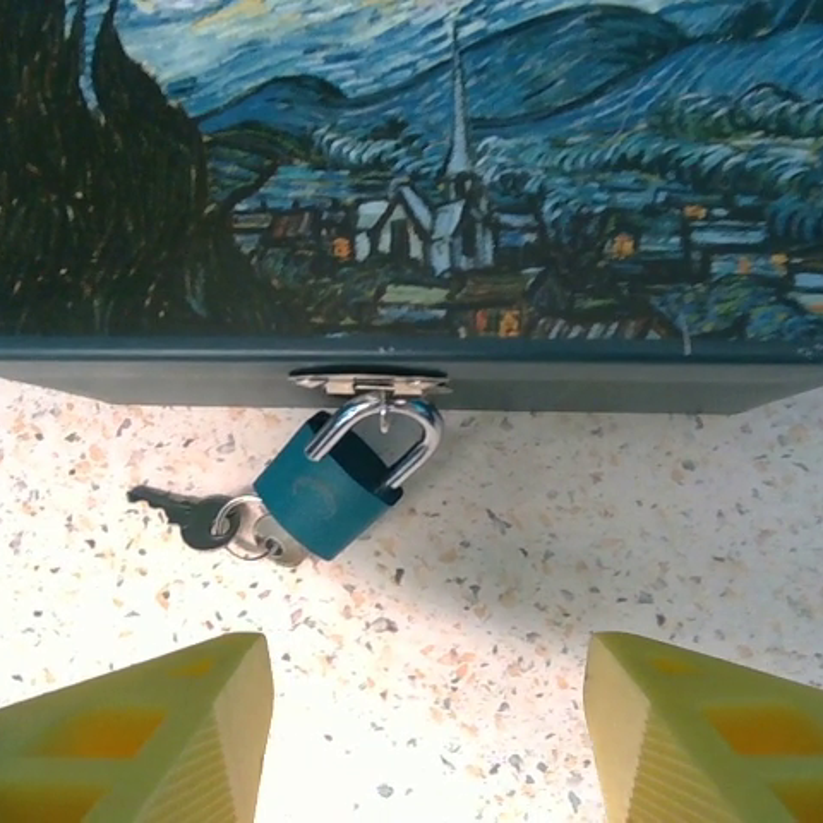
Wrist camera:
Which direction, right or left, would the padlock need to go to end up on the other side of the key at pixel (196, 515) as seen by the camera?
A) left
B) right
Answer: A)
If the padlock and the key at pixel (196, 515) traded places in a tray, with the key at pixel (196, 515) moving to where the padlock is, which way in the image would the key at pixel (196, 515) move, right or left?
A) right
B) left
Answer: A)
